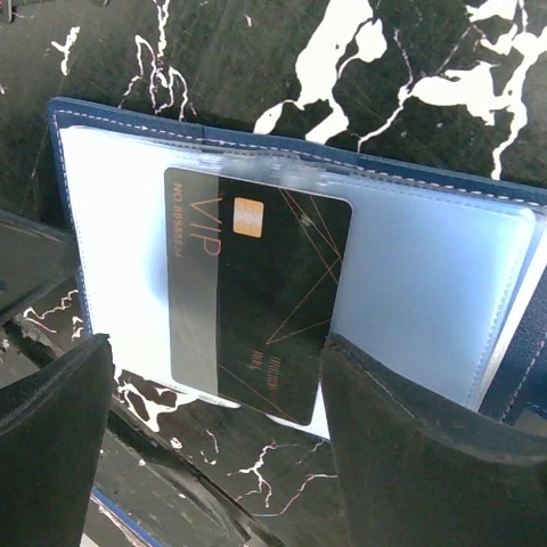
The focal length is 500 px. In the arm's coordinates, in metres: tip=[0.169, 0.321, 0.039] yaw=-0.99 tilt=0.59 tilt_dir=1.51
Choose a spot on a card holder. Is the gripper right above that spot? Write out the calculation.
Card holder: at (545, 384)
Spot straight below the gripper: (235, 318)
Gap right in the picture ~ 0.087 m
Gap up in the picture ~ 0.003 m
Picture right, in the arm's axes = (cos(yaw), sin(yaw)) = (cos(-0.99), sin(-0.99)) = (0.549, -0.836)
Picture up, in the arm's axes = (-sin(yaw), cos(yaw)) = (0.836, 0.549)
Move = gap right * picture right + gap up * picture up = 0.087 * (0.549, -0.836) + 0.003 * (0.836, 0.549) = (0.050, -0.071) m
Goal = tip + move = (0.169, 0.321) + (0.050, -0.071) = (0.219, 0.250) m
Distance to move = sqrt(0.050**2 + (-0.071)**2) = 0.087 m
Lined up (within 0.02 m)? 0.087 >= 0.02, so no
